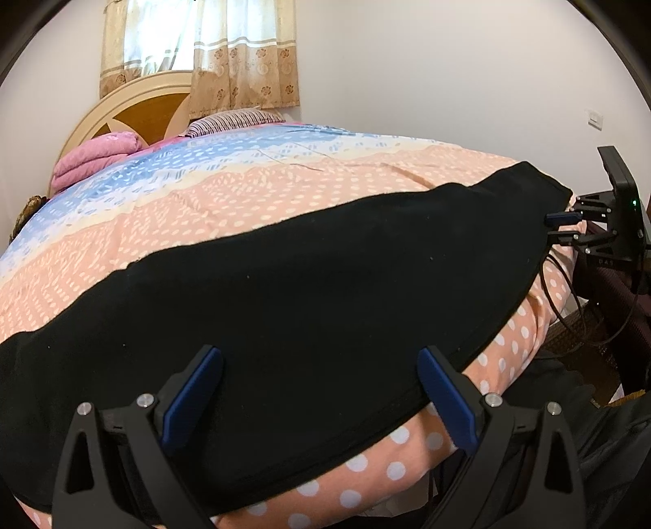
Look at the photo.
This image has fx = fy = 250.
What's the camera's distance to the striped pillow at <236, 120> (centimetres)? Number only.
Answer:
124.3
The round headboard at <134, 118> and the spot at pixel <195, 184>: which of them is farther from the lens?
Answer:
round headboard at <134, 118>
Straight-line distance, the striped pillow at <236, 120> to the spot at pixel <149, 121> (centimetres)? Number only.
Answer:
65.2
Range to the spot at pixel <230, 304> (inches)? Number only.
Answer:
4.9
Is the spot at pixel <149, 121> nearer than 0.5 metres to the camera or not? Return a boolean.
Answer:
False
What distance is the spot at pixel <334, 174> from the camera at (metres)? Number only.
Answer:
0.320
